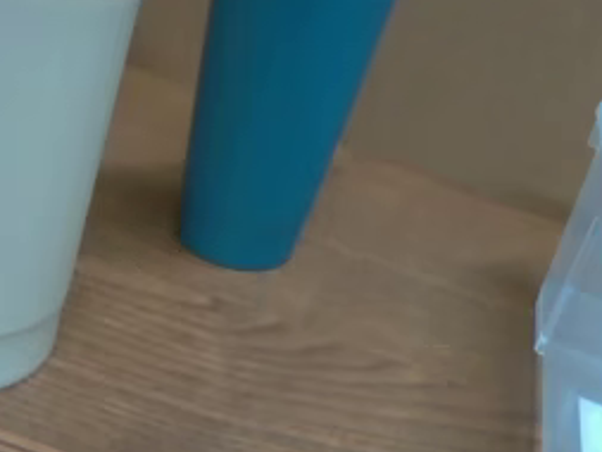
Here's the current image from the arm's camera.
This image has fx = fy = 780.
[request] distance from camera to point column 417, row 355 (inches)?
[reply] 15.9 in
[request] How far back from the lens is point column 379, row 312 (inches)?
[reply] 16.9 in
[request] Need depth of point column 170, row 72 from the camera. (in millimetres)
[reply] 630 mm
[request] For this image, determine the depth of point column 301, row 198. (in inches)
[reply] 16.3 in
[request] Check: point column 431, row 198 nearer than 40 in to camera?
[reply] yes
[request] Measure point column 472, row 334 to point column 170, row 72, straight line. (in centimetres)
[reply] 33.3 cm
